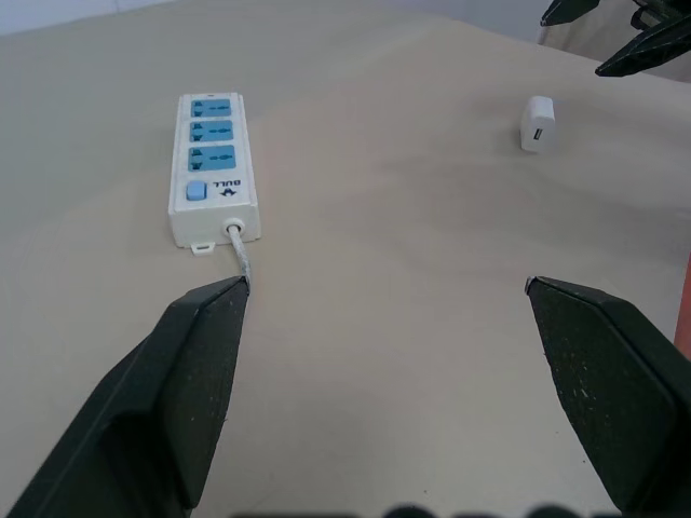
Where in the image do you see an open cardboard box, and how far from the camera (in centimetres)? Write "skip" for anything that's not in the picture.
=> skip
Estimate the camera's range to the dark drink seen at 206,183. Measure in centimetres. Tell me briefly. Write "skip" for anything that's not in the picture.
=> skip
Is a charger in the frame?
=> Yes
